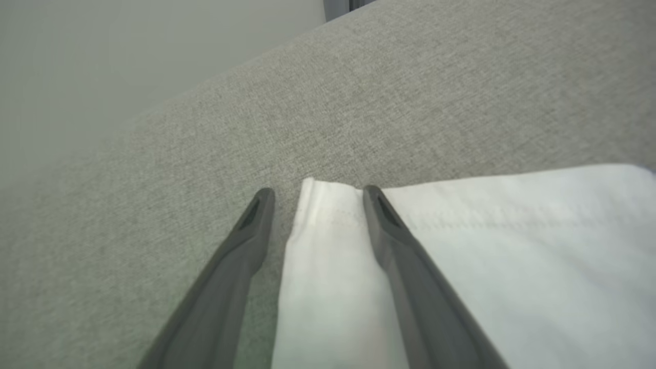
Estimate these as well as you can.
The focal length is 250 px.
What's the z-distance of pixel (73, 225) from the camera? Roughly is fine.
about 99 millimetres

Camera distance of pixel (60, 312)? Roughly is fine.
about 84 millimetres

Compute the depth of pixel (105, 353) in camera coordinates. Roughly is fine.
about 79 millimetres

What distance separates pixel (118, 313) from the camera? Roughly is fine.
about 82 millimetres

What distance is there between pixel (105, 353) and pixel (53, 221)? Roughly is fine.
about 64 millimetres

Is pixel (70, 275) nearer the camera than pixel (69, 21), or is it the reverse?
pixel (70, 275)

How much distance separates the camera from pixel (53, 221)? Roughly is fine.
about 100 millimetres

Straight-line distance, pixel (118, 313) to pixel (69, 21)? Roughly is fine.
about 398 millimetres

